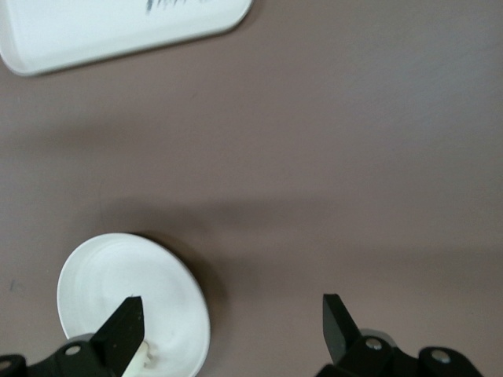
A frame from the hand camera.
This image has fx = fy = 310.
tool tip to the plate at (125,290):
25.0 cm
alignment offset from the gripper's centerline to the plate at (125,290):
14.0 cm to the left / 8.2 cm down
